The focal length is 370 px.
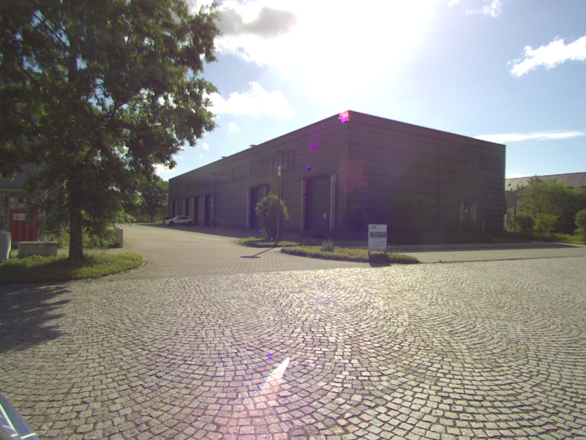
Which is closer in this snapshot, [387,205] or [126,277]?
[126,277]

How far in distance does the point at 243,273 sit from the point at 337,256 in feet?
15.8

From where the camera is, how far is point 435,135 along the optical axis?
36461 mm

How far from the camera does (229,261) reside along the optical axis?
43.1ft

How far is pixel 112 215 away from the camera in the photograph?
1055cm

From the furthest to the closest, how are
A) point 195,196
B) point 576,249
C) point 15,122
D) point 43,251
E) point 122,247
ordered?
1. point 195,196
2. point 576,249
3. point 122,247
4. point 43,251
5. point 15,122

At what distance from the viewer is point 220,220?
2245 inches

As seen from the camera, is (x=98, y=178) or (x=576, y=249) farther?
(x=576, y=249)

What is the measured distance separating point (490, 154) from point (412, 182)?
1272cm

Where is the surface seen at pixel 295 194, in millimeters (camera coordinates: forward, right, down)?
(38002, 276, -2556)

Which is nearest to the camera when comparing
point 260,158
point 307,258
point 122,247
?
point 307,258

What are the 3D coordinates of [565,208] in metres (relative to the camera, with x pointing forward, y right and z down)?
(46.14, 33.67, -1.37)

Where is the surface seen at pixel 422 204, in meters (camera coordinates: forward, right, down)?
(28.07, 9.75, -1.11)

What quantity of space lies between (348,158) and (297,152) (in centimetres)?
819

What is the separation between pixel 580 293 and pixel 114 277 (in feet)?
36.7

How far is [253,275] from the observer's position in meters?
9.95

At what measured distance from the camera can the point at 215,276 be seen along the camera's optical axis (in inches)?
378

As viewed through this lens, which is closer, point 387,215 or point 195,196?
point 387,215

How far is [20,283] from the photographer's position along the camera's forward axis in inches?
309

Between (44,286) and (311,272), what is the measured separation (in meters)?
6.51

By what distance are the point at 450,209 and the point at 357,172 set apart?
12.5m

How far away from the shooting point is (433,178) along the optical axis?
36277 mm

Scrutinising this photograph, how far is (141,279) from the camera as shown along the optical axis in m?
9.03
